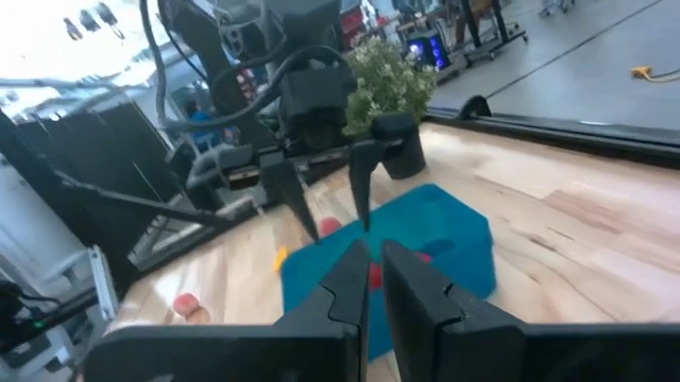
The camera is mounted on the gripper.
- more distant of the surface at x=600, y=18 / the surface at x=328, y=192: The surface at x=600, y=18
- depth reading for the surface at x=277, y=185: 0.31 m
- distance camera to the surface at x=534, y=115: 2.75 m
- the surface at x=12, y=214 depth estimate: 3.34 m
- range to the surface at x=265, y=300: 0.45 m
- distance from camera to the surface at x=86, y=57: 4.05 m
